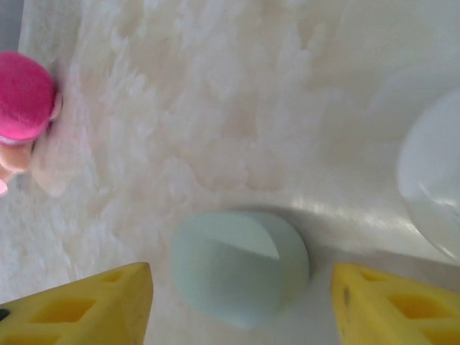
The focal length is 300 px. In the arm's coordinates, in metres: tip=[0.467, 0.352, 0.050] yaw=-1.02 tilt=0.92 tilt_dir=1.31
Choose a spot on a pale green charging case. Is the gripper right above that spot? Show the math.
Pale green charging case: pixel (239, 267)
Where the gripper would land: (261, 273)
Error right in the picture ≈ -0.009 m
Error up in the picture ≈ 0.000 m
Picture right, in the arm's axes = (cos(yaw), sin(yaw)) = (cos(-1.02), sin(-1.02)) = (0.523, -0.852)
Picture up, in the arm's axes = (-sin(yaw), cos(yaw)) = (0.852, 0.523)
Move = error right · picture right + error up · picture up = -0.009 · (0.523, -0.852) + 0.000 · (0.852, 0.523) = (-0.005, 0.008) m
Target = tip + move = (0.467, 0.352) + (-0.005, 0.008) = (0.462, 0.360) m
Length of the move = √((-0.005)² + 0.008²) = 0.009 m
Lined up (within 0.02 m)? 0.009 < 0.02, so yes
